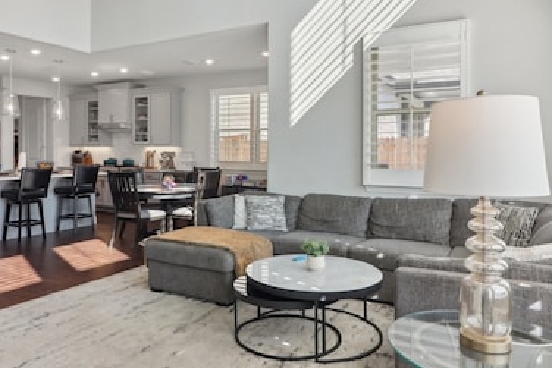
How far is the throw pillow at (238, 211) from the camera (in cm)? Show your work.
Edge pixels: (240, 194), (239, 229)
Actual size ≈ 37.2 cm
Size in pixels = √((240 - 239)² + (229 - 194)²) = 35 px
Focal length ≈ 450 px
Distance = focal length × actual size / size in pixels = 450 × 37.2 / 35 = 478.3 cm
